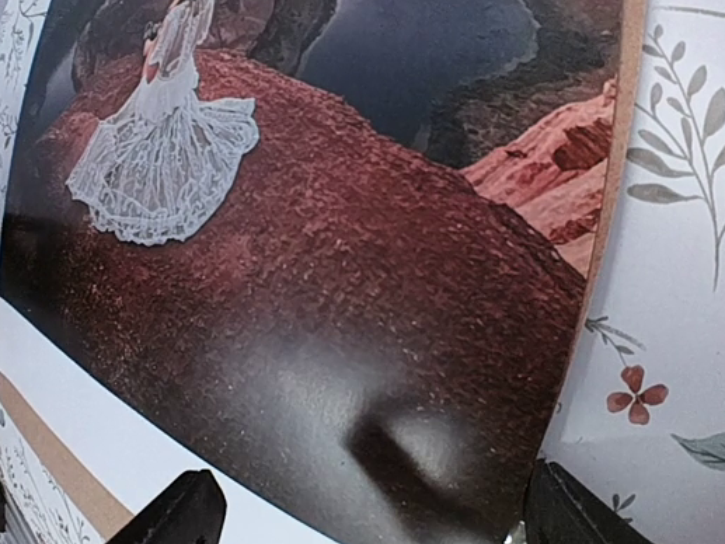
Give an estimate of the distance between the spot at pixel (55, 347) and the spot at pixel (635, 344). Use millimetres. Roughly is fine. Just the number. 238
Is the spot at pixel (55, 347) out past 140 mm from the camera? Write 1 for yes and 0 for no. 1
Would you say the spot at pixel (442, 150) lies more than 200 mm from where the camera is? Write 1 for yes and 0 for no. 0
